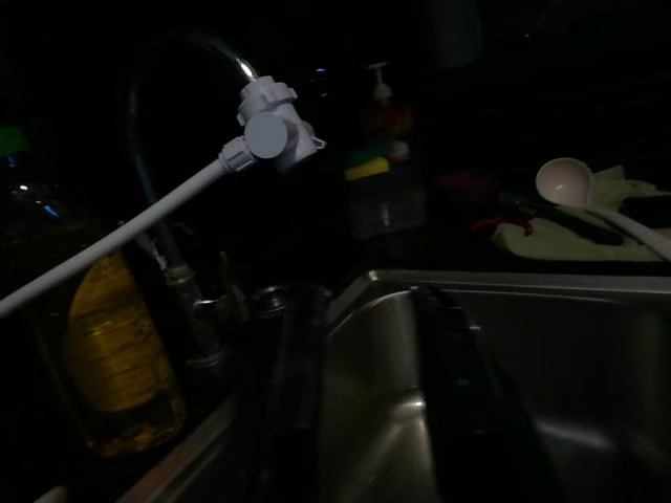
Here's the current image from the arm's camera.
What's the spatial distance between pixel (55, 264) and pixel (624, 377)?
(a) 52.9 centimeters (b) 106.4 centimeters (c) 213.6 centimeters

a

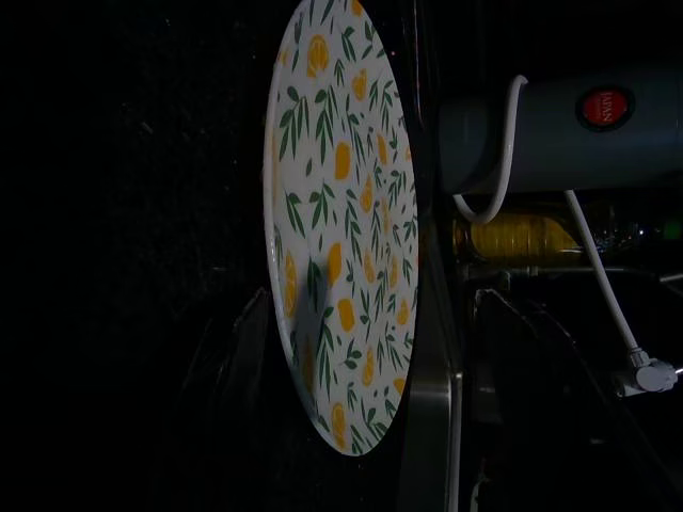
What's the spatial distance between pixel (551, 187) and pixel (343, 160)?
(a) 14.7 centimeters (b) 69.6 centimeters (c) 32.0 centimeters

c

